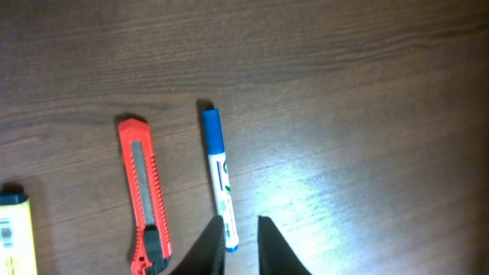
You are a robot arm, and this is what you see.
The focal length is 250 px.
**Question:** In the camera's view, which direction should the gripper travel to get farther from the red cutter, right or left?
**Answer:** right

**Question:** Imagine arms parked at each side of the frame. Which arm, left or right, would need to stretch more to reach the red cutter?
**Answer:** right

